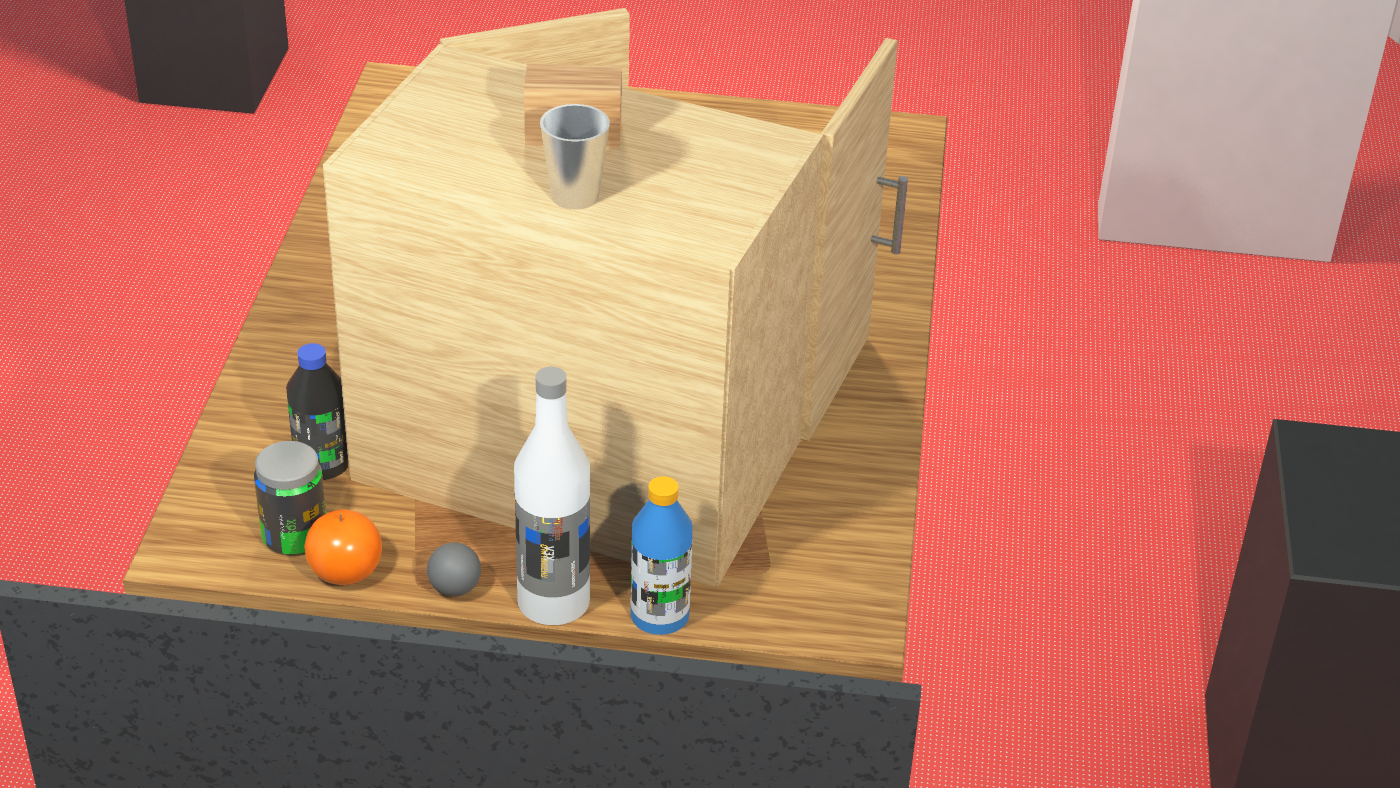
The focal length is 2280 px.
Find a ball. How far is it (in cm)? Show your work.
Position in the image: (454, 569)
Endpoints: (454, 542), (454, 596)
Size in the image = 596 - 542 = 54 px
Actual size ≈ 5.6 cm
Distance from the camera = focal length × actual size / size in the image = 2280 × 5.6 / 54 = 236.4 cm
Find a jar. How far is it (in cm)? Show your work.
Position in the image: (288, 495)
Endpoints: (284, 441), (295, 553)
Size in the image = √((295 - 284)² + (553 - 441)²) = 113 px
Actual size ≈ 12.2 cm
Distance from the camera = focal length × actual size / size in the image = 2280 × 12.2 / 113 = 246.2 cm
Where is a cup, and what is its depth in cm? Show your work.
Position in the image: (574, 153)
Endpoints: (575, 104), (575, 209)
Size in the image = 209 - 104 = 105 px
Actual size ≈ 10.3 cm
Distance from the camera = focal length × actual size / size in the image = 2280 × 10.3 / 105 = 223.7 cm
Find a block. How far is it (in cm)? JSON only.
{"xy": [572, 90], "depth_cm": 227.8}
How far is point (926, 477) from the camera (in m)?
3.82
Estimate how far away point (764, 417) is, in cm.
242.4
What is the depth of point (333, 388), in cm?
247.7
